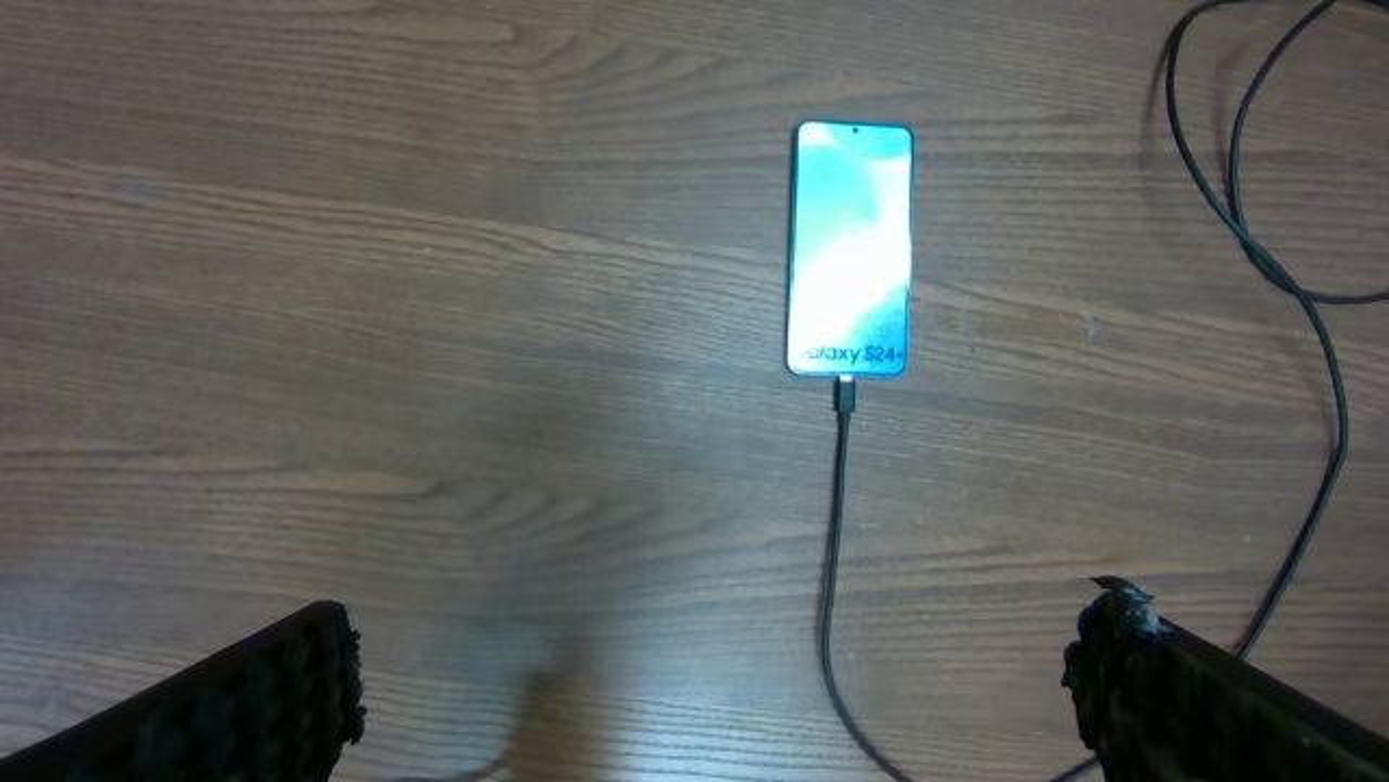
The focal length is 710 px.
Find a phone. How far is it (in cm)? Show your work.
Pixel: (851, 172)
Edge pixels: (846, 374), (855, 122)
Size in pixels = √((855 − 846)² + (374 − 122)²) = 252 px
Physical size ≈ 15.7 cm
Distance = focal length × physical size / size in pixels = 710 × 15.7 / 252 = 44.2 cm
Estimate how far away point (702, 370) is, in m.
0.441
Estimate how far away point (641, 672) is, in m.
0.439
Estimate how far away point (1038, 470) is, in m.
0.456
